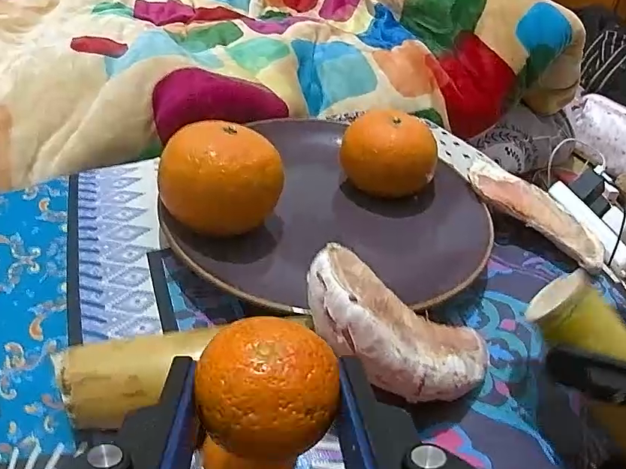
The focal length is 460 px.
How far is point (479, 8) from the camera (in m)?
0.593
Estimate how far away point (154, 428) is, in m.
0.086
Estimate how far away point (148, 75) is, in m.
0.451
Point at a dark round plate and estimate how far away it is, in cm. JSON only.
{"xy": [427, 245], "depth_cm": 25.5}
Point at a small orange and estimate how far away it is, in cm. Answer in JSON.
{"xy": [389, 149], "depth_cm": 26.4}
